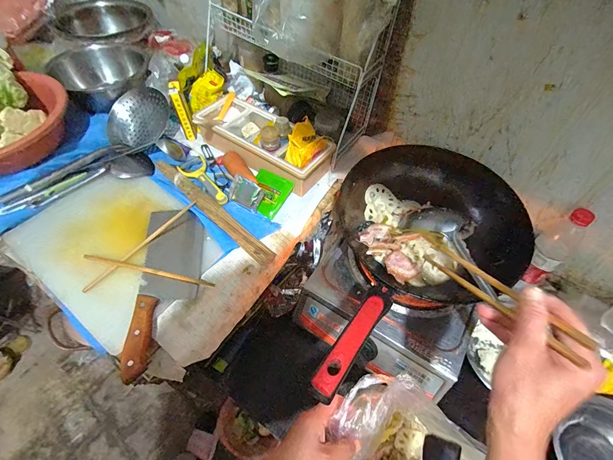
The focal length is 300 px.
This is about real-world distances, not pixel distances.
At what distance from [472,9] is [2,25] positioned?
3.427 ft

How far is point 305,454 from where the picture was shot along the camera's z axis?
32.8cm

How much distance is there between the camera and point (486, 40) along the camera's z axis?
19.88 inches

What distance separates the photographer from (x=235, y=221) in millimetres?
566

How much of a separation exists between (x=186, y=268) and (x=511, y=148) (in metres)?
0.65

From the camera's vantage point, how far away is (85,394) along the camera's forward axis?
1.21 meters

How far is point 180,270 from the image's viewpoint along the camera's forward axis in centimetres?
52.2

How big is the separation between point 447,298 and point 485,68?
16.06 inches

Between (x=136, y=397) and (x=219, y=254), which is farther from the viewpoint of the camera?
(x=136, y=397)

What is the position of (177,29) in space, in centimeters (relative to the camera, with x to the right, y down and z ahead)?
(-39.1, -60.6, 91.6)

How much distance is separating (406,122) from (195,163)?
478mm

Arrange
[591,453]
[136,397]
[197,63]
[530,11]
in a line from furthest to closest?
[136,397], [197,63], [591,453], [530,11]

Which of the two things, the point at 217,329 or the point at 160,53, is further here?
the point at 160,53

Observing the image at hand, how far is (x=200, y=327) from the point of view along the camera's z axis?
486 millimetres

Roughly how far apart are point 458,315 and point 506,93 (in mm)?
400

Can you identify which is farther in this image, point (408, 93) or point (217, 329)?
point (408, 93)

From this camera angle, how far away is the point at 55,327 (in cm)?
125.2

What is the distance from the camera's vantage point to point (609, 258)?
613 mm

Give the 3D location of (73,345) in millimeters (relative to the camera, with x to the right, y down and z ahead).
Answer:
(-977, 481, 1265)

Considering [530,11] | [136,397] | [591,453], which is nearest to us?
[530,11]

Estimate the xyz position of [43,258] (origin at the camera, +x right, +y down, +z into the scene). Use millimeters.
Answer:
(-487, 53, 558)

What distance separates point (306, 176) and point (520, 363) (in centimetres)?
43.5

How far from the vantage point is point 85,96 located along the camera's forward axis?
2.150 feet
